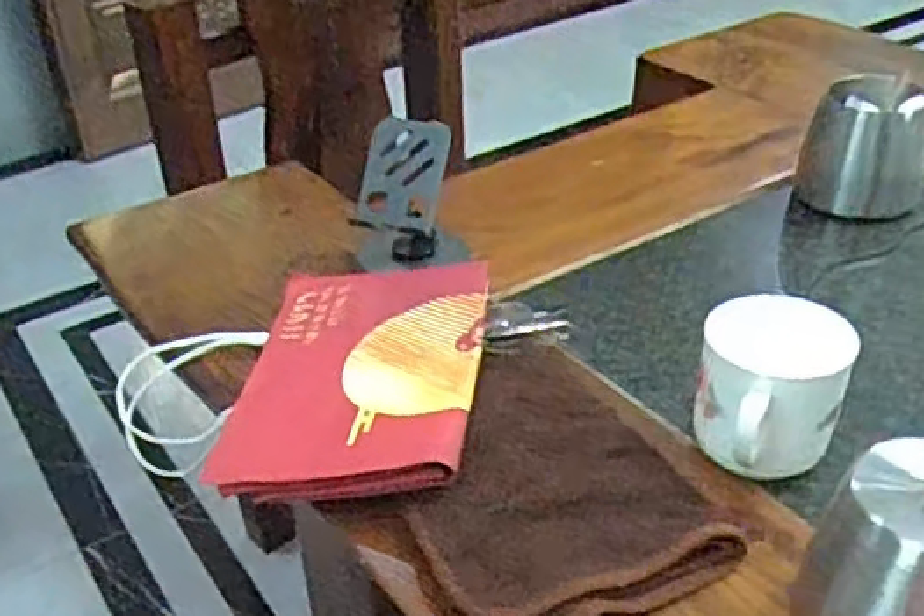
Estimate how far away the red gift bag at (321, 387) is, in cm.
60.8
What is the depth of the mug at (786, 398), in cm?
52.3
